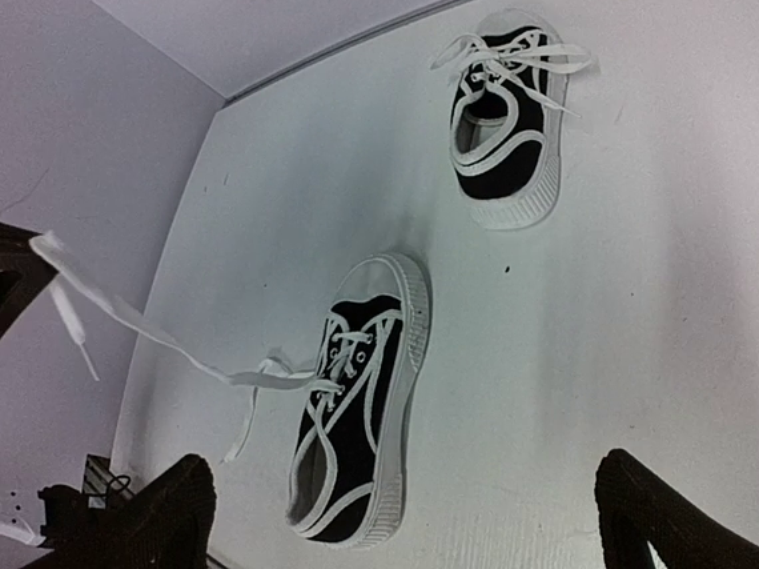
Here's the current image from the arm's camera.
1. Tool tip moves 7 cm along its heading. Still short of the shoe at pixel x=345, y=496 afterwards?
yes
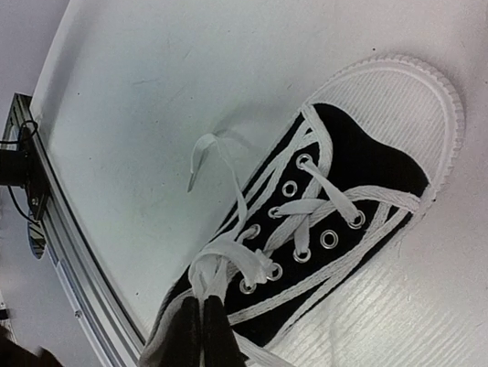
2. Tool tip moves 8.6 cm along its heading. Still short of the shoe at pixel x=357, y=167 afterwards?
no
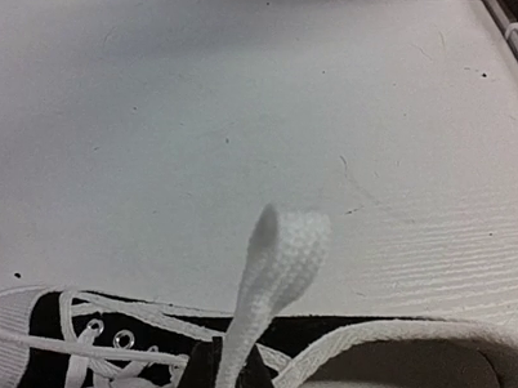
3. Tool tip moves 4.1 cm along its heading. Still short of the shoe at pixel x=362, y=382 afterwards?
no
